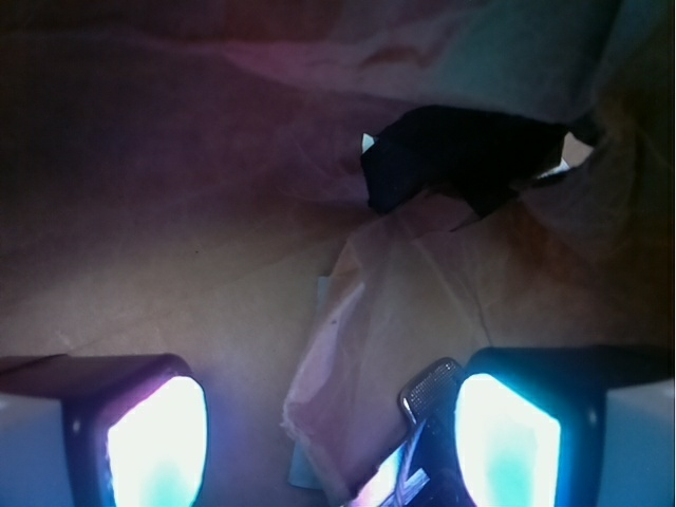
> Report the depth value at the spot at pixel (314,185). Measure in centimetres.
8.8 centimeters
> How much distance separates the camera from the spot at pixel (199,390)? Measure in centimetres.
6.8 centimeters
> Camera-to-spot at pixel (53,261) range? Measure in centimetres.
6.5 centimeters
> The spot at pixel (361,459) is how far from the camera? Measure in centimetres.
7.3 centimeters
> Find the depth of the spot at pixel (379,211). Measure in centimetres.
9.1 centimeters
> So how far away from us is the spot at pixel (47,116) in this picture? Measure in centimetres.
5.5 centimeters
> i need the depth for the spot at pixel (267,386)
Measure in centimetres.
7.4 centimeters
